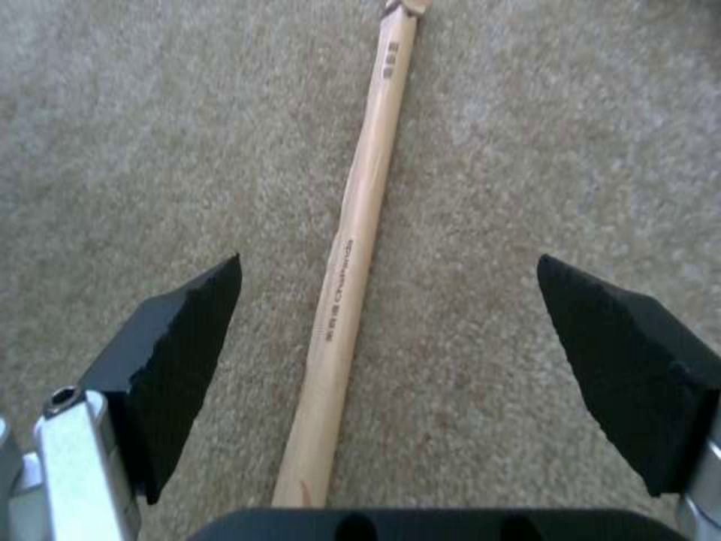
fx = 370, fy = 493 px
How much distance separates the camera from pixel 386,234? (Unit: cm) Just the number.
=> 17.2
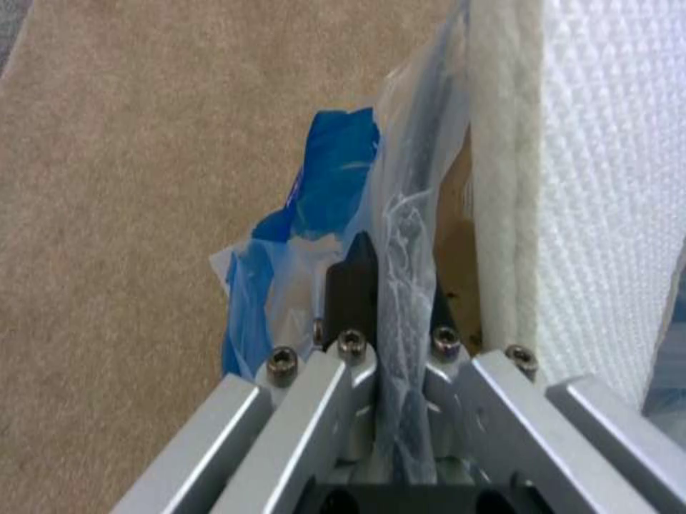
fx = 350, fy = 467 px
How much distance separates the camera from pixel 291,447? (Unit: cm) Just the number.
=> 6.9
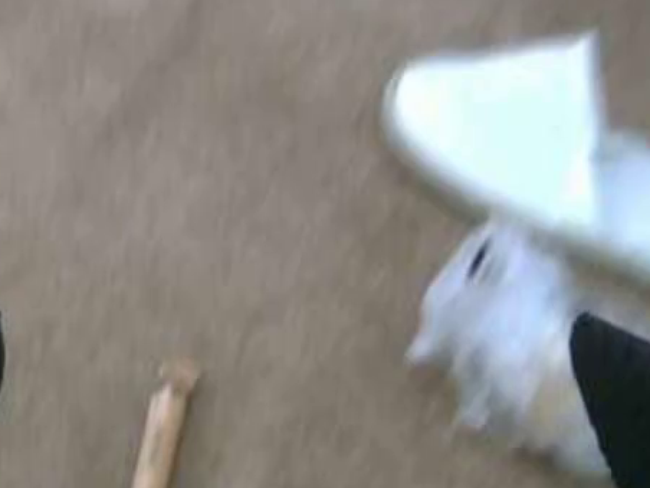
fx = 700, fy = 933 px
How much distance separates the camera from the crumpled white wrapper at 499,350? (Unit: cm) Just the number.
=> 35.8
